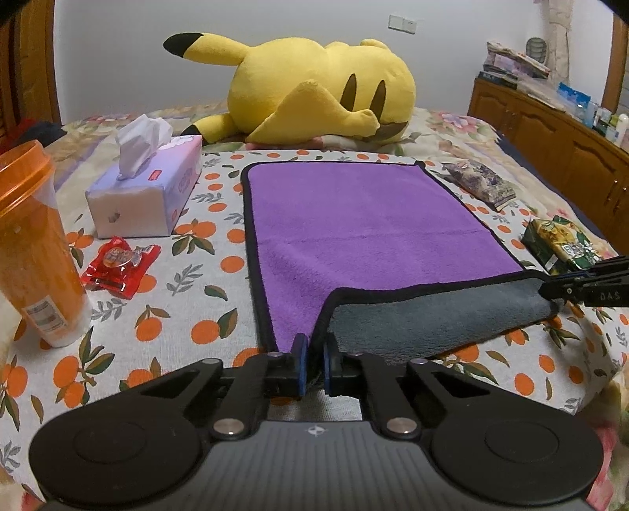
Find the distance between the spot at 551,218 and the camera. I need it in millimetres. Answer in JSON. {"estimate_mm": 458}
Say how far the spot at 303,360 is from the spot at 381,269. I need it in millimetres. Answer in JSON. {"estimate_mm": 155}
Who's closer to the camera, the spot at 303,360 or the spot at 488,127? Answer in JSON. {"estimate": "spot at 303,360"}
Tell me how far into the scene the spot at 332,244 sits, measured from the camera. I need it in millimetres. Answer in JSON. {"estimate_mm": 269}
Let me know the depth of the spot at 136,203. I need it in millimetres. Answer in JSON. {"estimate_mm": 227}
